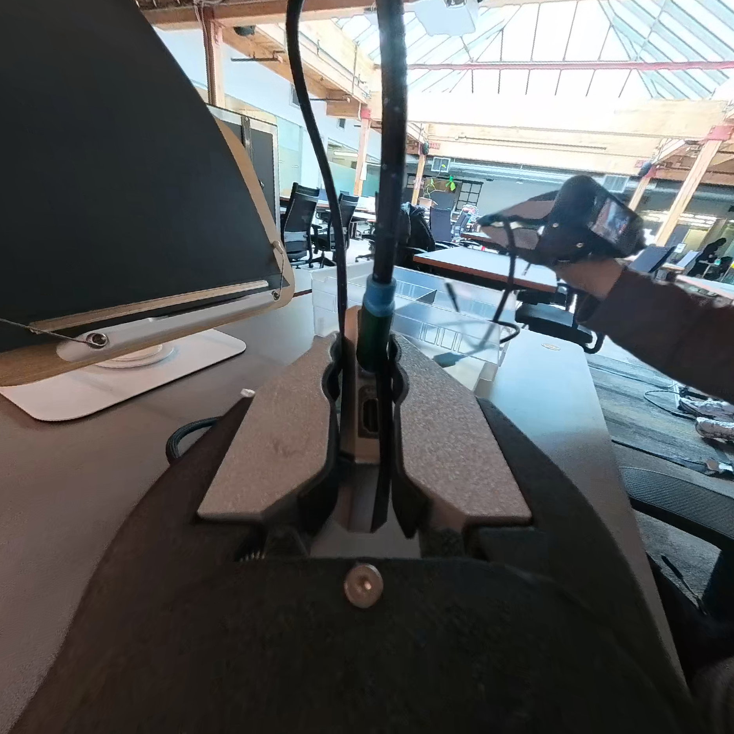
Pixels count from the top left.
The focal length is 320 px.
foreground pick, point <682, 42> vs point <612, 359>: Point <612, 359>.
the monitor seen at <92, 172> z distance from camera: 0.248m.
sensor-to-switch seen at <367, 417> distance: 0.107m.
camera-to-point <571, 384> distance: 0.498m.
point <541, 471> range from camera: 0.072m.
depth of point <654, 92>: 4.644m.
